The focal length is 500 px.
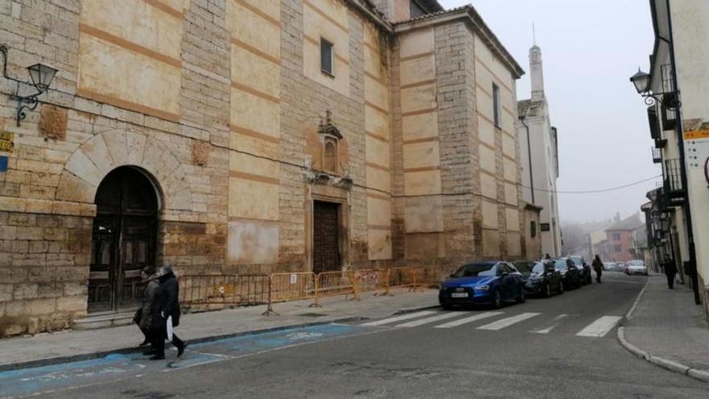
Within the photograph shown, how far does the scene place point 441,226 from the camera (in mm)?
22438

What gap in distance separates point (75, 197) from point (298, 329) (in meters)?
5.47

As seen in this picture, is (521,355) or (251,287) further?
(251,287)

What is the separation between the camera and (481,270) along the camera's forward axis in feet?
51.0

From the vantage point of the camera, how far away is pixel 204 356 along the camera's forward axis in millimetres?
7820

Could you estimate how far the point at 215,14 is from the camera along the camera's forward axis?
14461 mm

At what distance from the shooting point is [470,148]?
22.6 meters

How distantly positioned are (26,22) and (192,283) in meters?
6.81

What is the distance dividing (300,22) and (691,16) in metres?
12.2

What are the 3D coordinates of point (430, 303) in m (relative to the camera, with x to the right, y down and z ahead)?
(2.38, 3.25, 15.49)

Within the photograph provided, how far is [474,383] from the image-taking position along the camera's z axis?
5.76 m

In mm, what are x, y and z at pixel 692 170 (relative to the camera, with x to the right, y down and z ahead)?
(6894, -592, 10102)

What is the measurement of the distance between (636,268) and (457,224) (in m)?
32.0

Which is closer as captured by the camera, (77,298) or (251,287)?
(77,298)

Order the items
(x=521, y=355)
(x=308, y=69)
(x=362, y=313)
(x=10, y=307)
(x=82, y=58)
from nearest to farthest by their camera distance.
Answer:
(x=521, y=355) → (x=10, y=307) → (x=82, y=58) → (x=362, y=313) → (x=308, y=69)

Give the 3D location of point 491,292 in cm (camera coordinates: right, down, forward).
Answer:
(394, 267, 1427)

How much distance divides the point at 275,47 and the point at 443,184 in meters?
10.0

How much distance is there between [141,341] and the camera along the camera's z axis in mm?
8867

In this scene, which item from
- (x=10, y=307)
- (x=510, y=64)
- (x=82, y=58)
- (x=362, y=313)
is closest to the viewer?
(x=10, y=307)

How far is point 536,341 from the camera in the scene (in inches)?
344

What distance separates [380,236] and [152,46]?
12744 millimetres

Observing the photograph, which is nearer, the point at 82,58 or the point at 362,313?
the point at 82,58

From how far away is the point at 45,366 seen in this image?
7152 mm
